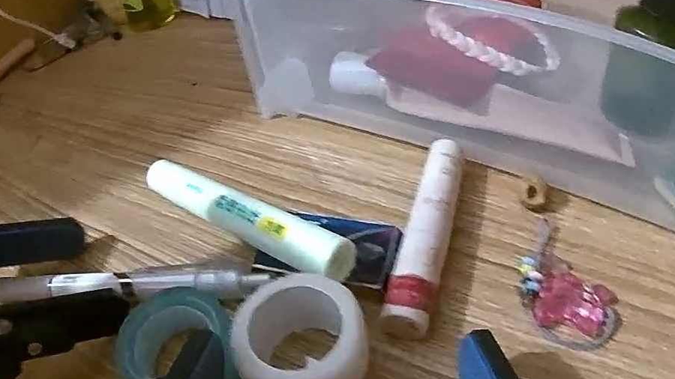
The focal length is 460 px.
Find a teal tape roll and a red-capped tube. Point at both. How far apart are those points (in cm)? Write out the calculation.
Teal tape roll: pixel (167, 327), depth ≈ 14.3 cm
Red-capped tube: pixel (422, 237), depth ≈ 15.0 cm
Difference across the image ≈ 8.9 cm
Depth difference = 15.0 − 14.3 = 0.7 cm
Total distance = √(difference across the image² + depth difference²) = √(8.9² + 0.7²) = 8.9 cm
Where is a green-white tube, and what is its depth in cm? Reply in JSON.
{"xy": [250, 226], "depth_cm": 15.3}
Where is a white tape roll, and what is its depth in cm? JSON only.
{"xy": [300, 342], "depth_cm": 14.6}
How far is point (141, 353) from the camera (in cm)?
13.3
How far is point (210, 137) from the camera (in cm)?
22.8
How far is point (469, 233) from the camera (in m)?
0.167
